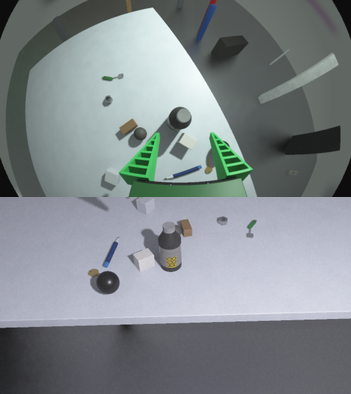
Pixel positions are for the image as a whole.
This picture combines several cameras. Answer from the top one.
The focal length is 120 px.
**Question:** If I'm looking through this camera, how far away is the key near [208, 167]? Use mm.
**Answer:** 329 millimeters

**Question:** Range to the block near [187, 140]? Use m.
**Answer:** 0.315 meters

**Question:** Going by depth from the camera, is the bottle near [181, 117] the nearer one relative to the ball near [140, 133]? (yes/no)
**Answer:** yes

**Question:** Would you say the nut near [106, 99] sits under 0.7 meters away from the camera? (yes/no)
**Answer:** yes

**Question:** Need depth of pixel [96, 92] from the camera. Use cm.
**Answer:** 35.2 centimeters

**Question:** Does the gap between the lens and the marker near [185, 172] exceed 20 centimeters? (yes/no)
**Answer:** yes

